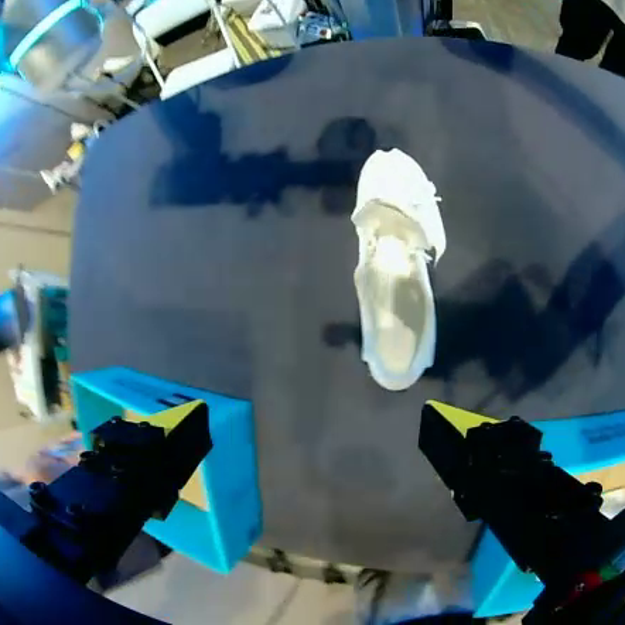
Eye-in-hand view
i wonder if the shoe located at 393,287 is wider than 18 cm
Answer: nope
What's the camera's distance to the shoe located at 393,287? Roughly is fine. Tell me briefly.
Answer: 28 cm.
